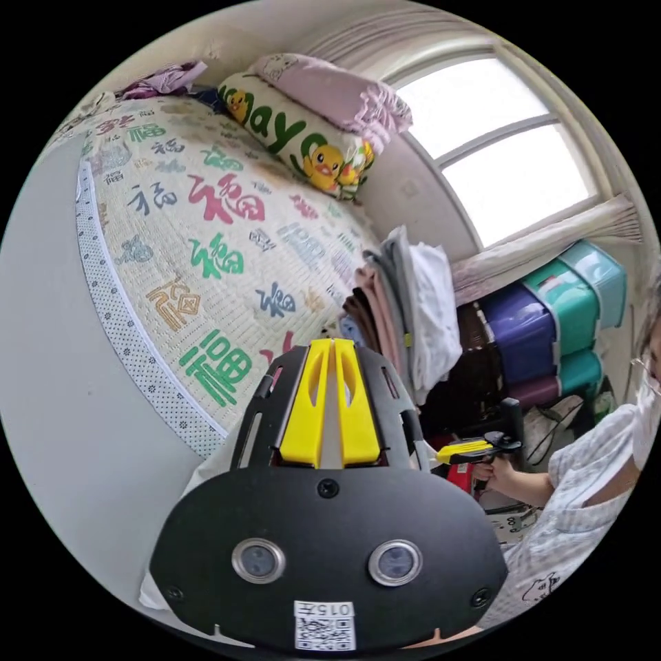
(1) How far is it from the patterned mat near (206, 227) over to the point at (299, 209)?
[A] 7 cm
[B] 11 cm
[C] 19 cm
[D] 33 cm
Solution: D
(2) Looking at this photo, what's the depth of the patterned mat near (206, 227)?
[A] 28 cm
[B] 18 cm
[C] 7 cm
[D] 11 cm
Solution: A
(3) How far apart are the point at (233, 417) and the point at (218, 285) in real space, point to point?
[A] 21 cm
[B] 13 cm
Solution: A
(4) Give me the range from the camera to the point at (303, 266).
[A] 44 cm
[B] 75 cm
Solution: A
